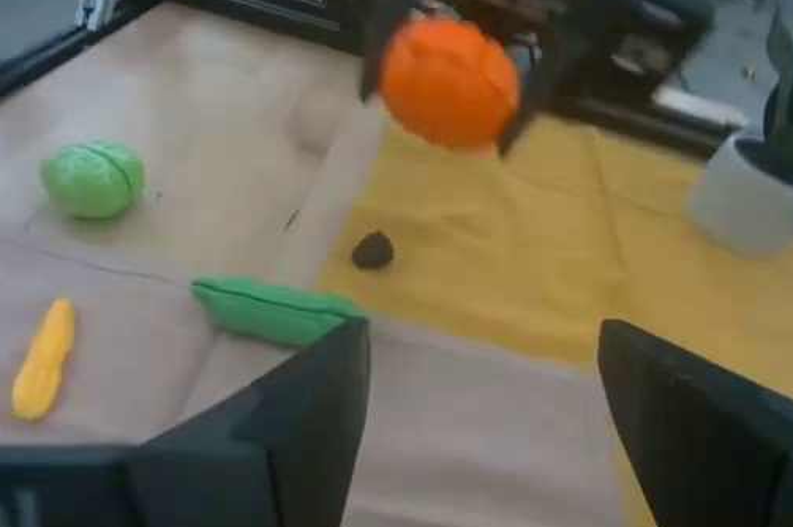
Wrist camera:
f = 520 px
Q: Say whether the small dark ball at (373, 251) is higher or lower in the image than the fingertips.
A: higher
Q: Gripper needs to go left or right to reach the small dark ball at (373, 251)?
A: left
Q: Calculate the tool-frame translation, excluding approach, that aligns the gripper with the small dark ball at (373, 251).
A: left by 0.044 metres, then down by 0.056 metres
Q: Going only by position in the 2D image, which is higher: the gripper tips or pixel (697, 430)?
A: the gripper tips
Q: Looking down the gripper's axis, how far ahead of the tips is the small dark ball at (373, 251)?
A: 0.225 metres
